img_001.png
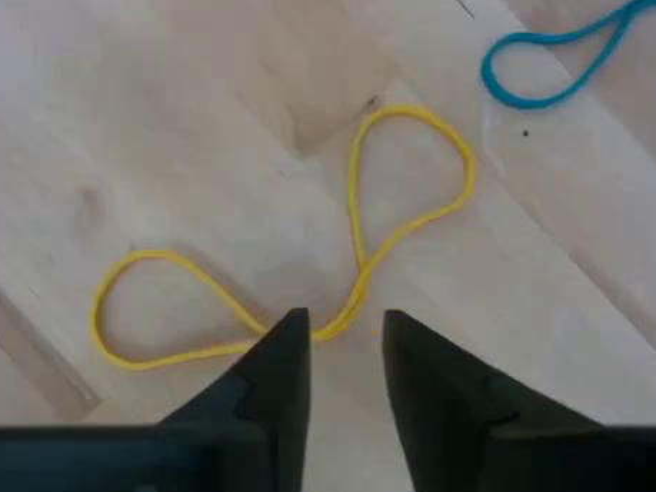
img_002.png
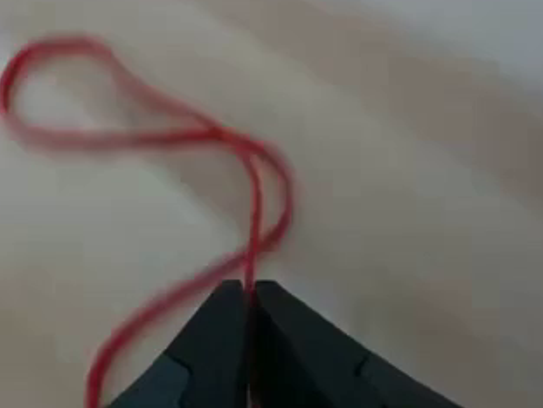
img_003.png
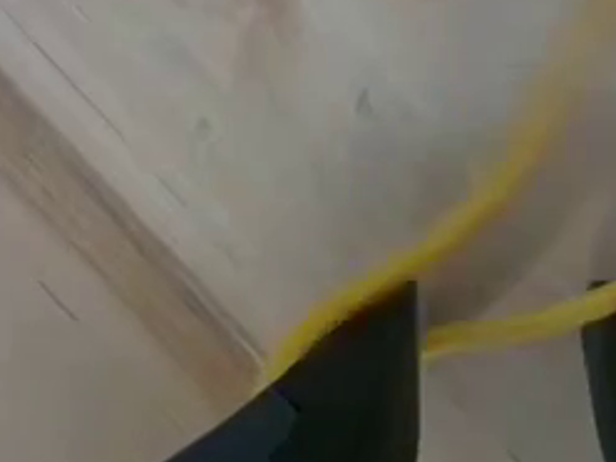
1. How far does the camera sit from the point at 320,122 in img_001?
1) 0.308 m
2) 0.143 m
2) 0.143 m
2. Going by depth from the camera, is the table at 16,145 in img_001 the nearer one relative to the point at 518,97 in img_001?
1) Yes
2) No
1) Yes
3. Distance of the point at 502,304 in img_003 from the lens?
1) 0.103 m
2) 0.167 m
1) 0.103 m
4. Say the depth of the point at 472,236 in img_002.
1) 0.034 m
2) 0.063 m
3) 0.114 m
3) 0.114 m
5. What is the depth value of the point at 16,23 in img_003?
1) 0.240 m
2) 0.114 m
2) 0.114 m
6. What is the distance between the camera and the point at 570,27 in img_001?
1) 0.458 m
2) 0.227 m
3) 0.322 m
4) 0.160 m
4) 0.160 m
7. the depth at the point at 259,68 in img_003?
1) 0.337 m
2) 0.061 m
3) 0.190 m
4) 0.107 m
4) 0.107 m
